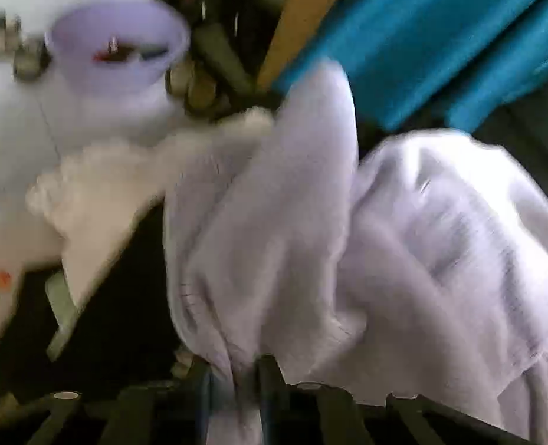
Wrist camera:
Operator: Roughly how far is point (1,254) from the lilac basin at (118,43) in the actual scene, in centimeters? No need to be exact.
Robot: 118cm
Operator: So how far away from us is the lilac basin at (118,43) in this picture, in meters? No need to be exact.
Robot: 1.34m
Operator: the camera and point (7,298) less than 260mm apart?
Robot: no
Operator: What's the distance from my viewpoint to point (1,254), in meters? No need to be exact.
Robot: 0.39m
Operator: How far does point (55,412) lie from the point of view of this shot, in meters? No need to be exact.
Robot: 0.08m
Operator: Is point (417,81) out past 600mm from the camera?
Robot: no
